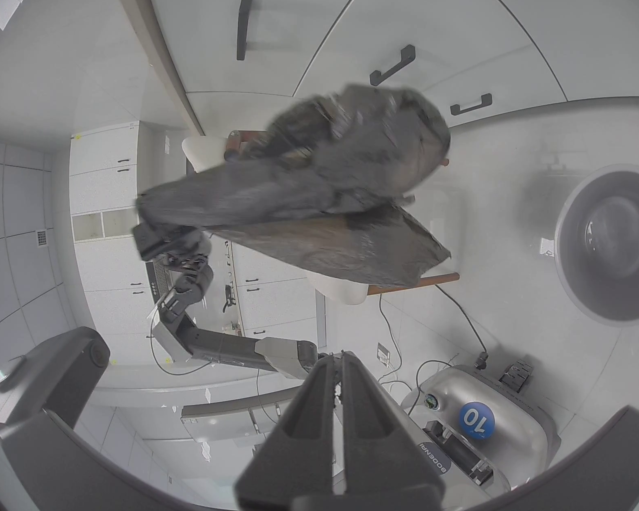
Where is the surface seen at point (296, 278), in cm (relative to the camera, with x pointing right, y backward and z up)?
(-19.2, -174.4, -18.9)

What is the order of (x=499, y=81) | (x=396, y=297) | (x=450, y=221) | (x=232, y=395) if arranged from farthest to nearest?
(x=232, y=395) > (x=396, y=297) > (x=450, y=221) > (x=499, y=81)

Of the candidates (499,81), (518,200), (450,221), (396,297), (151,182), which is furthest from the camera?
(151,182)

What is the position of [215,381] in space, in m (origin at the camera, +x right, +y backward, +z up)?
(-1.065, -1.841, -1.267)

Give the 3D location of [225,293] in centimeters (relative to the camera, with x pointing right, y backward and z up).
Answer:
(-88.3, -188.6, -35.6)

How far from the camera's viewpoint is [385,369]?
110.3 centimetres

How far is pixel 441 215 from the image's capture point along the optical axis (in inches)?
27.19

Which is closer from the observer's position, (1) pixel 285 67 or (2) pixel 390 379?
(1) pixel 285 67

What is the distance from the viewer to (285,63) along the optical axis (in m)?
0.262

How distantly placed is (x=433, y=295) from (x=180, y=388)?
7.914 ft

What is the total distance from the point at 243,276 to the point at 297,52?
1529 millimetres

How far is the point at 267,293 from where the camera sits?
66.41 inches

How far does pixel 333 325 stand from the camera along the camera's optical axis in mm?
1792

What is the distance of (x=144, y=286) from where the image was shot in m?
1.461

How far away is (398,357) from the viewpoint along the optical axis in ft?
3.244

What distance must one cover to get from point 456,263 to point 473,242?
10.1 cm

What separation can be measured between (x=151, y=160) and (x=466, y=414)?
2.579m

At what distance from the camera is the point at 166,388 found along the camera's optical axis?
167.7 cm

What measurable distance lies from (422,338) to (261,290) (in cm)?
124.1

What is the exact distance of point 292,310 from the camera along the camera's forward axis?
1.805 meters

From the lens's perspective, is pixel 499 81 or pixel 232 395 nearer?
pixel 499 81

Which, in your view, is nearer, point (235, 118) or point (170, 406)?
point (235, 118)

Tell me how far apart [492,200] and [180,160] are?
7.623ft
